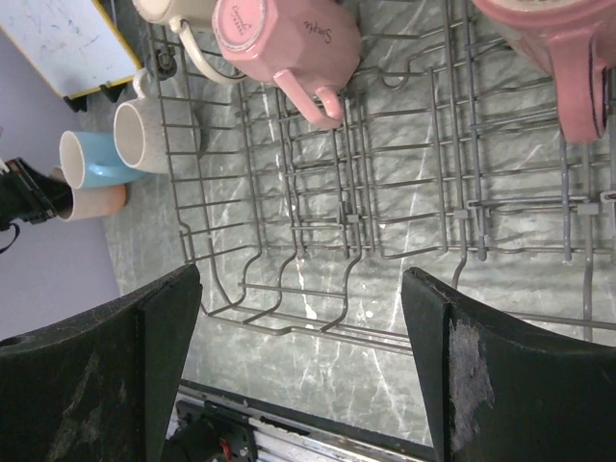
Operator: Is the offset between the pale pink cup at column 298, row 45 and the gripper's pointing line at most 2 centimeters?
Robot: Yes.
Operator: To end up at the rack at column 304, row 220, does the pale pink cup at column 298, row 45 have to move farther from the camera or closer to it?
Robot: Farther.
Operator: The pale pink cup at column 298, row 45 stays where it is. Does the rack at column 304, row 220 need to move up or down in the image to get there?
Robot: Up.
